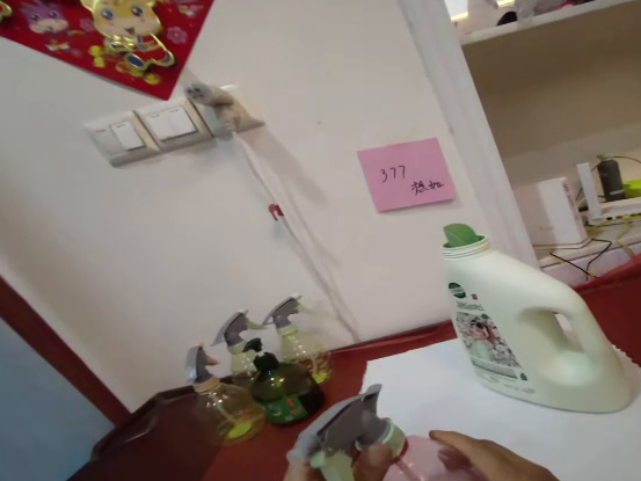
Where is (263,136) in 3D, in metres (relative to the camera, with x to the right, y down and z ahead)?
(-0.084, -0.218, 0.639)

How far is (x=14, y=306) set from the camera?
85.3 cm

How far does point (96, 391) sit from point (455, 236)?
2.921 ft

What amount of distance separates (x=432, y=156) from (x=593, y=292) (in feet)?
1.407

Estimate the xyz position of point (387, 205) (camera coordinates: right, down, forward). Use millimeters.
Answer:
(114, -79, 627)

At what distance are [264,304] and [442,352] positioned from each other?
33.6 cm

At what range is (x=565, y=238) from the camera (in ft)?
2.020

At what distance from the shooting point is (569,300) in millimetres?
307

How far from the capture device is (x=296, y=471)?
0.806ft

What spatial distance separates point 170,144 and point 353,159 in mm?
288

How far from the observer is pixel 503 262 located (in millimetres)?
350

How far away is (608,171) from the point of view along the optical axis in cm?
77.2

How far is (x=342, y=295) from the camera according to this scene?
69.0cm

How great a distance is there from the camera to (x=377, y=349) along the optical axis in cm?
67.0

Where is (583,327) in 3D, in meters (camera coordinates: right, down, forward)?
(0.254, 0.114, 0.302)

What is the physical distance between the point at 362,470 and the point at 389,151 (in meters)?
0.547

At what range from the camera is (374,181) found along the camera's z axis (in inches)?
24.50

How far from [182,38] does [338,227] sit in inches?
16.44
